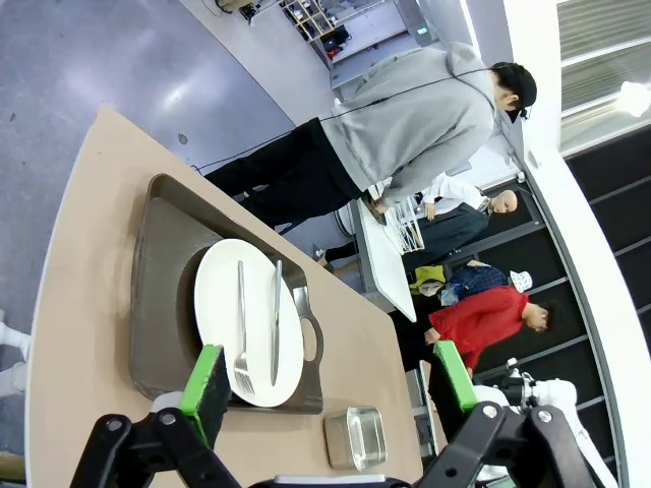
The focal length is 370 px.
Between point <254, 81> and point <356, 107>, the one lying at greater depth is point <254, 81>.
From point <525, 19> to point <356, 107> it is 2.4 m.
Between point <521, 241> and point <141, 330>, the lens is nearest to point <141, 330>.
Along the camera's viewing axis, point <510, 29> is 2.4 m out.
Of point <525, 19> and point <293, 312>, the one sitting further away is point <525, 19>.
The actual distance between point <521, 241> and point <293, 312> is close to 4.0 m.
